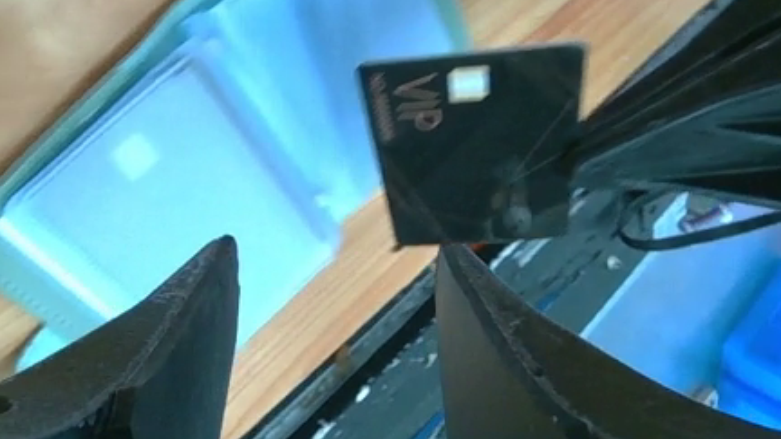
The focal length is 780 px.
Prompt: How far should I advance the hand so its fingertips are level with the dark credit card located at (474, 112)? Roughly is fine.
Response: Roughly 5 cm

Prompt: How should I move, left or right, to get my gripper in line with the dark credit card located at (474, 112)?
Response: Right

